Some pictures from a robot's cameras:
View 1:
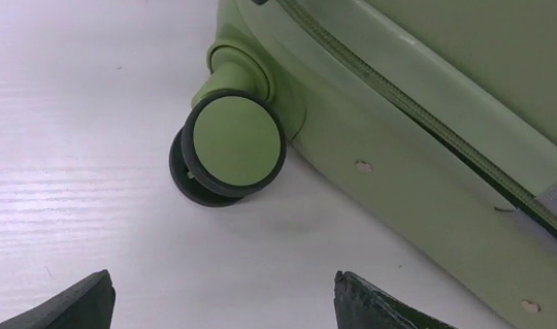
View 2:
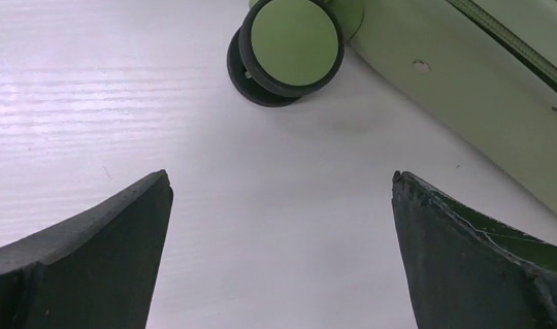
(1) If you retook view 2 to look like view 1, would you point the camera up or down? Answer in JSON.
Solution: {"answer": "up"}
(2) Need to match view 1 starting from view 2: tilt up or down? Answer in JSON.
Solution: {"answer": "up"}
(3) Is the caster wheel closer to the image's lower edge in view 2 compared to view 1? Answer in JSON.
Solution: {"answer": "no"}
